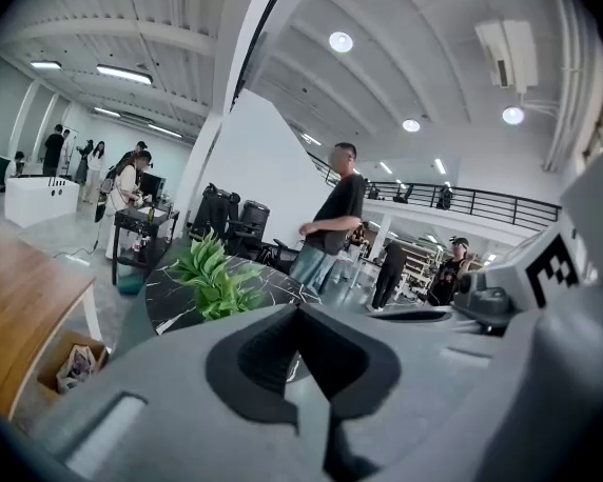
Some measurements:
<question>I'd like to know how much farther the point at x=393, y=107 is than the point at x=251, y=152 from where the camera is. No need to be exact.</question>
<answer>0.7 meters</answer>
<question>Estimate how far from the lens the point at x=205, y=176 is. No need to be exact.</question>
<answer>2.9 meters</answer>
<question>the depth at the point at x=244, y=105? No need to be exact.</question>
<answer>2.9 meters</answer>
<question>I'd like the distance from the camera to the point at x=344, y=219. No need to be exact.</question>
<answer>1.1 meters</answer>
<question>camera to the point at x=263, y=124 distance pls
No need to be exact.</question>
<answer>3.3 meters</answer>
